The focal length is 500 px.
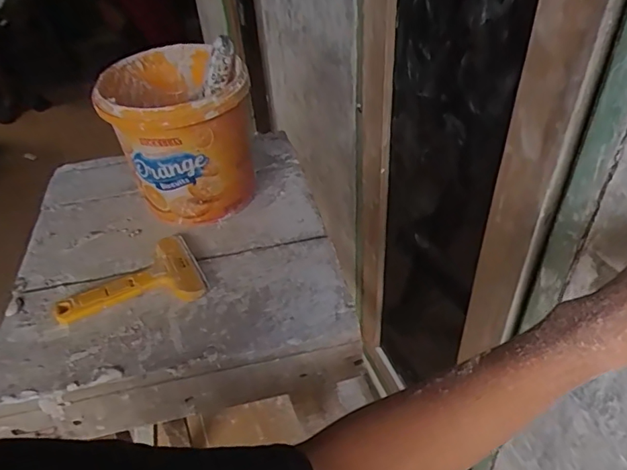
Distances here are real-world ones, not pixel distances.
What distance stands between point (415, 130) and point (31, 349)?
0.535 metres

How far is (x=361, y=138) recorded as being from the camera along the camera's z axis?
2.808ft

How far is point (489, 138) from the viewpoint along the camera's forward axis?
561 mm

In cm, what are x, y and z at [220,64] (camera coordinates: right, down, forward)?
(-10.2, -18.7, 54.8)

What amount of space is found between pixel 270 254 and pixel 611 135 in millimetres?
341

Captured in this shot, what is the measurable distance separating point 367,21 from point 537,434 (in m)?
0.578

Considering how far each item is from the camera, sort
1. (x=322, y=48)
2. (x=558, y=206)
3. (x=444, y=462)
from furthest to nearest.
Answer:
1. (x=322, y=48)
2. (x=558, y=206)
3. (x=444, y=462)

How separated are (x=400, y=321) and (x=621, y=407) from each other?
718 millimetres

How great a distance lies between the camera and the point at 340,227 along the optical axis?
1.046m

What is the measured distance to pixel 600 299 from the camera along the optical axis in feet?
0.978

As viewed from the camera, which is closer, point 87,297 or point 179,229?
point 87,297

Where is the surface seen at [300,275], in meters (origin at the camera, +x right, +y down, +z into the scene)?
(-0.014, 0.043, 0.530)

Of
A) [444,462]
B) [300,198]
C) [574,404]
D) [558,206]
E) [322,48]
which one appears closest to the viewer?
[444,462]

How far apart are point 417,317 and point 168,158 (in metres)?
0.790

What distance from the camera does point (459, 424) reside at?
0.322 m

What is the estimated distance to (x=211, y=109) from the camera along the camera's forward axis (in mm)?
498

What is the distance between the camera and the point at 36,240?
1.911 feet

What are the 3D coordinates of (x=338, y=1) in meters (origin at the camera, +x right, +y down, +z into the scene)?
(0.039, -0.370, 0.793)

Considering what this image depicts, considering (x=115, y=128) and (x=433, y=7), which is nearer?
(x=115, y=128)

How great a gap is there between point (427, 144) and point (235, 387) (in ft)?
1.331

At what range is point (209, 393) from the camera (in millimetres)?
478

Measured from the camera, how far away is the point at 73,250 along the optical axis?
0.570 metres

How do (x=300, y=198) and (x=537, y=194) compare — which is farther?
(x=300, y=198)
